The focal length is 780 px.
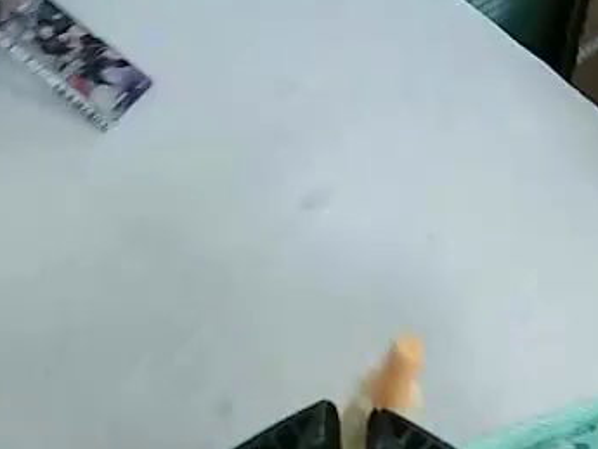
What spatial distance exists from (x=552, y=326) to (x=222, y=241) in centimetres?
19.1

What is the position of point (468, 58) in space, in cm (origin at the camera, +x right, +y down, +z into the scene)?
(11.5, -11.3, 53.3)

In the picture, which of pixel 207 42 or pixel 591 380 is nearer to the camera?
pixel 591 380

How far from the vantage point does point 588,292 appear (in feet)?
1.43

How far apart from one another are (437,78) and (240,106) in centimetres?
13.1

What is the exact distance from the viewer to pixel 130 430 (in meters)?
0.39

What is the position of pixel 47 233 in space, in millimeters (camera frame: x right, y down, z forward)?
(-136, 6, 448)

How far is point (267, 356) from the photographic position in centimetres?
40.9

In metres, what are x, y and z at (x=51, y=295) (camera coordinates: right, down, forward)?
(-0.129, 0.038, 0.426)

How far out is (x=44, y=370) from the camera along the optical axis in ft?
1.32

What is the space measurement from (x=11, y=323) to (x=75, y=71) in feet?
0.52

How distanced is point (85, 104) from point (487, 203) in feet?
0.81

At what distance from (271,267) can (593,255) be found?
0.19 metres

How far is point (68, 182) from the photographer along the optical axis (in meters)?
0.47

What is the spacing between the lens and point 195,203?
1.514ft

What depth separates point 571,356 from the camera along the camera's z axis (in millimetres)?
413

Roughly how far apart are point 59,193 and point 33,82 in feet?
0.28

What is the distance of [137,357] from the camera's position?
0.41m

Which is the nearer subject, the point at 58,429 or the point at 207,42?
the point at 58,429

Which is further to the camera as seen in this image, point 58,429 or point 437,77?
point 437,77

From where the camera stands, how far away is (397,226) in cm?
45.7
